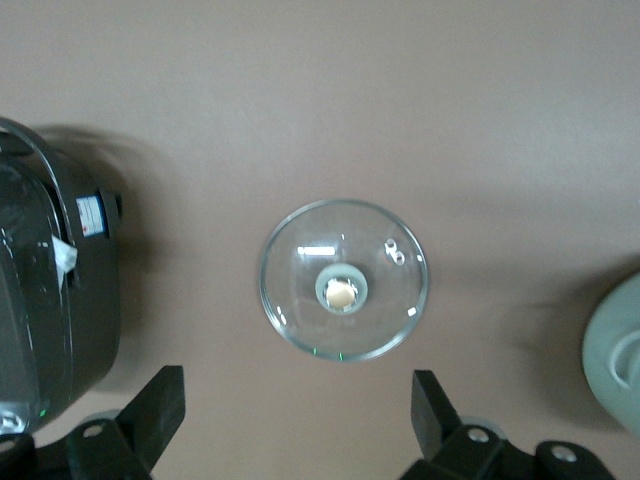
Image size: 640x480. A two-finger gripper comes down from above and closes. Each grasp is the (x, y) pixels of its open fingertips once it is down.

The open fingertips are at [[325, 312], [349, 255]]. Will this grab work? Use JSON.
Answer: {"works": true}

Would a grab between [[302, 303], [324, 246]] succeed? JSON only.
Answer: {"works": false, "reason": "misses"}

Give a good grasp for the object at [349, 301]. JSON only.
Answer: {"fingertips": [[310, 282], [374, 290]]}

